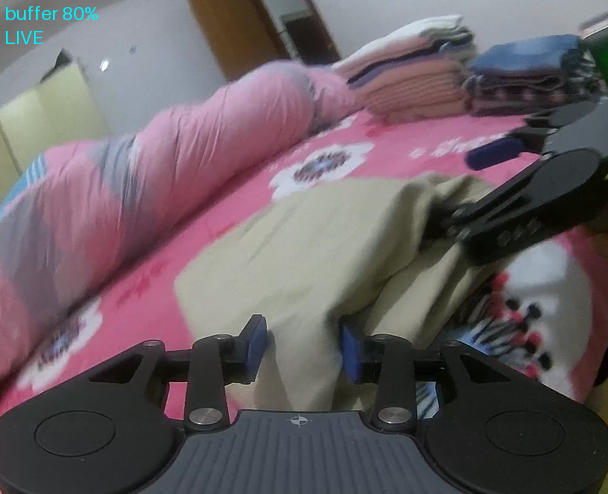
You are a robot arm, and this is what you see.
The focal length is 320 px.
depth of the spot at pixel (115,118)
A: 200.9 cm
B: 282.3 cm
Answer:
A
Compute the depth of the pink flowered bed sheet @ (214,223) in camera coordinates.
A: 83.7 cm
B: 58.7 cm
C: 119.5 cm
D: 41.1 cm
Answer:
B
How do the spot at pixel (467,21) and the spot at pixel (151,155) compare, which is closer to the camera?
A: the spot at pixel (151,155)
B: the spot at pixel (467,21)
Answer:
A
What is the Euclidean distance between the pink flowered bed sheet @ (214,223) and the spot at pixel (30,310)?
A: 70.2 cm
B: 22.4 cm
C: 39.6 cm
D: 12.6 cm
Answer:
C
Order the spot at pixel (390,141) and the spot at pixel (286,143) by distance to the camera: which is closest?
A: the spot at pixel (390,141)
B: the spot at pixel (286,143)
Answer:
A
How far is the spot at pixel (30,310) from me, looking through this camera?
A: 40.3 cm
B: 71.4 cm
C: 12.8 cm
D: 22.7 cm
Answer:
A
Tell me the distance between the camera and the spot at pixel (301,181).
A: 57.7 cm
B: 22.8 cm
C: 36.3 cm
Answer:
A
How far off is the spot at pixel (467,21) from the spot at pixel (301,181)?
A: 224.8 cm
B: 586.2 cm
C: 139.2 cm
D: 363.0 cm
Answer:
C
